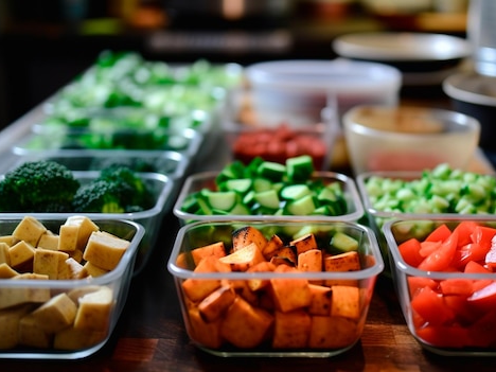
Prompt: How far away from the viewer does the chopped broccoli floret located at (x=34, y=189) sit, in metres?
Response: 0.906 m

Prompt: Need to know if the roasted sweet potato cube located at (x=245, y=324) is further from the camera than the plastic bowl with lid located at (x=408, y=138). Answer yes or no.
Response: no

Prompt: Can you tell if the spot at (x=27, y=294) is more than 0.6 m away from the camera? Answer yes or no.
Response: yes

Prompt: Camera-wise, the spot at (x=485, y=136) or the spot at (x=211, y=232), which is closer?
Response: the spot at (x=211, y=232)

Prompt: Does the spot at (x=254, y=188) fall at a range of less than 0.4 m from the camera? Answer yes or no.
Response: no

